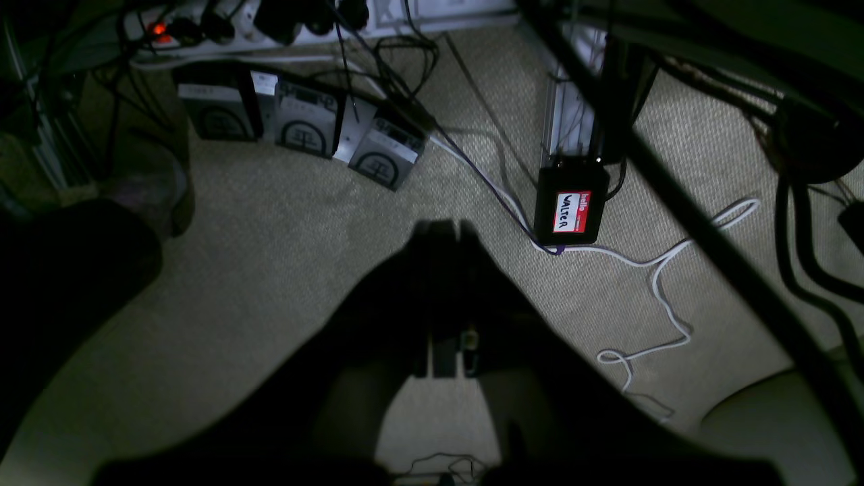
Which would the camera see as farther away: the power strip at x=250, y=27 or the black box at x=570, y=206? It would be the black box.
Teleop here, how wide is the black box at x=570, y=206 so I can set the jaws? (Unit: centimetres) Approximately 10.6cm.
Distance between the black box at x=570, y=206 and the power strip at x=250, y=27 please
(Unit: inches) It's about 19.9in.
